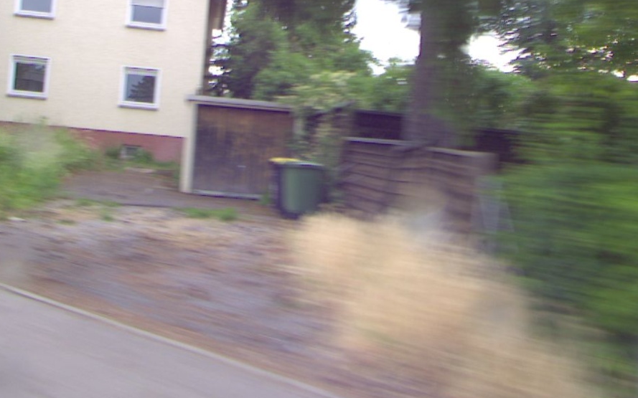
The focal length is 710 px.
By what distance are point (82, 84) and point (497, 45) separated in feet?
62.6

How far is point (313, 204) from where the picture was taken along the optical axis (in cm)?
1278

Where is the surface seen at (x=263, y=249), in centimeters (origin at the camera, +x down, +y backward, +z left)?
(65, -951, 75)

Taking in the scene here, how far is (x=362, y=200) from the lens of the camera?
39.8 feet

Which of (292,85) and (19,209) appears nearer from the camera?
(19,209)

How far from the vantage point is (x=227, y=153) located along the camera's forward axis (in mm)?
17025

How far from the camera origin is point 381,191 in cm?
1141

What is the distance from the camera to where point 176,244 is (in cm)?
941

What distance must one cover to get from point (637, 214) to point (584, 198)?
0.60 m

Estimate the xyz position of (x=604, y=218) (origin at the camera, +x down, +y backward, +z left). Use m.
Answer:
(0.10, -4.49, -1.72)

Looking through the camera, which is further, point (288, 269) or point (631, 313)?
point (288, 269)

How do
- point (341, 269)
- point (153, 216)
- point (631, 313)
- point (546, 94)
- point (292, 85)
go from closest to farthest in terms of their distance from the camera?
point (631, 313) → point (341, 269) → point (153, 216) → point (546, 94) → point (292, 85)

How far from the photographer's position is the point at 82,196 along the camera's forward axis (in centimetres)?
1358

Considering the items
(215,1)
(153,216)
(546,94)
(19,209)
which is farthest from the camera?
(215,1)

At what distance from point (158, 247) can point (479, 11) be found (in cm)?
479

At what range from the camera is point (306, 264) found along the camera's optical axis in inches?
276

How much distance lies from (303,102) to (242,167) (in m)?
2.16

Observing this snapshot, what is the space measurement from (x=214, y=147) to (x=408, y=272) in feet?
40.5

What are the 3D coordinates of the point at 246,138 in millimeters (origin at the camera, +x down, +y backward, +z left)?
(-1422, -17125, 1779)

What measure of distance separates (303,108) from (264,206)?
244cm

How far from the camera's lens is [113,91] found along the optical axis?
23993 millimetres

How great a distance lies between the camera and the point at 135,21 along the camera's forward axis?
86.9 ft

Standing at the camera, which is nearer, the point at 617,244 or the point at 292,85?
the point at 617,244
